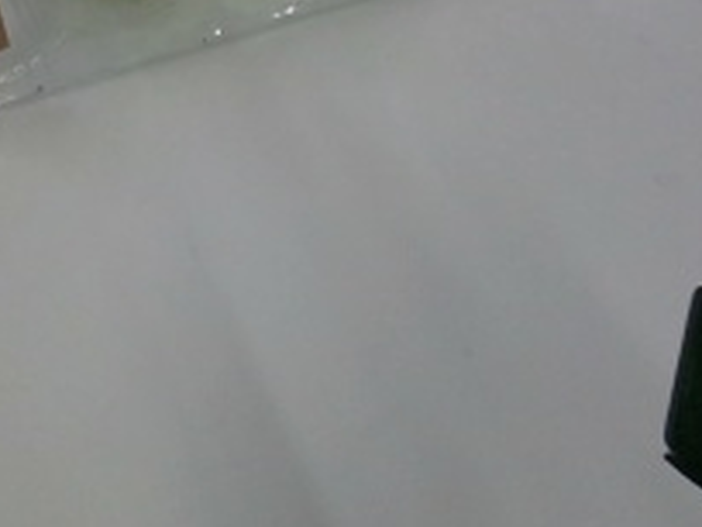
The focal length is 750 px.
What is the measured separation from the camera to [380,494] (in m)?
0.21

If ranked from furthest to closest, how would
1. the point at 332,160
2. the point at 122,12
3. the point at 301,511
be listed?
the point at 122,12
the point at 332,160
the point at 301,511

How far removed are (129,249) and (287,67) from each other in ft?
0.30

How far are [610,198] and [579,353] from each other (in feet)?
0.19

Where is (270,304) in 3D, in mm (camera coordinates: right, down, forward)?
(-26, 13, 232)

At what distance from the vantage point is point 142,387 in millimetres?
216

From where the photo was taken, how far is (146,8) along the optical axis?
0.28m

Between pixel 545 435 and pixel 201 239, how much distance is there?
119 millimetres

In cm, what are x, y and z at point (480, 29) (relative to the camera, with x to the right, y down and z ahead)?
(4.8, -8.9, 29.3)

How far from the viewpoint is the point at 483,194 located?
259mm

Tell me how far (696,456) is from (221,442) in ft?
0.47

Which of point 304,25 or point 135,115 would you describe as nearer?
point 135,115

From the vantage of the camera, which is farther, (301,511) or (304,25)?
(304,25)

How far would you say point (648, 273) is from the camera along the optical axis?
252mm

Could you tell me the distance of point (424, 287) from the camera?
241 millimetres

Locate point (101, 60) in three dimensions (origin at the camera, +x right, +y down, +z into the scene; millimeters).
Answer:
(-93, -76, 269)

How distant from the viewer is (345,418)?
0.22 m

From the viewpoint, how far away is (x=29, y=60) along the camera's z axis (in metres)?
0.27

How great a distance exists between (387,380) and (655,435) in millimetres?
77

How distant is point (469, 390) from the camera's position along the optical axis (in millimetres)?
227

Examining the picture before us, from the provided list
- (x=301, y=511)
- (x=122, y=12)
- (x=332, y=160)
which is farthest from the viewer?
(x=122, y=12)

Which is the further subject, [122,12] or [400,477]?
[122,12]

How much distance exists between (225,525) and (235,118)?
13.8cm
